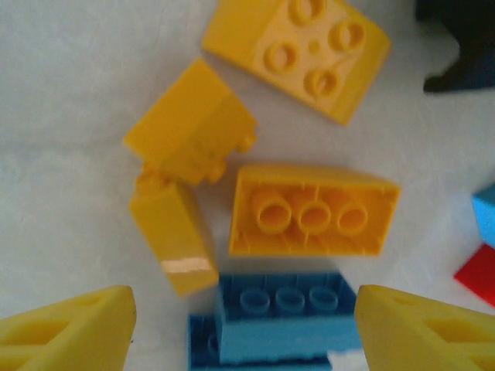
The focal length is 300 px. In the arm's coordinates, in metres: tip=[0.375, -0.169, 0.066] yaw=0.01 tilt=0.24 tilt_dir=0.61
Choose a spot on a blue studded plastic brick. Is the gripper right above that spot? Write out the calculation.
Blue studded plastic brick: pixel (282, 313)
Spot straight below the gripper: (225, 234)
Error right in the picture ~ 0.021 m
Error up in the picture ~ -0.027 m
Picture right, in the arm's axes = (cos(yaw), sin(yaw)) = (cos(0.01), sin(0.01)) = (1.000, 0.010)
Picture up, in the arm's axes = (-sin(yaw), cos(yaw)) = (-0.010, 1.000)
Move = error right * picture right + error up * picture up = 0.021 * (1.000, 0.010) + (-0.027) * (-0.010, 1.000) = (0.021, -0.027) m
Target = tip + move = (0.375, -0.169) + (0.021, -0.027) = (0.396, -0.196) m
Distance to move = sqrt(0.021**2 + (-0.027)**2) = 0.034 m
Lined up (within 0.02 m)? 0.034 >= 0.02, so no
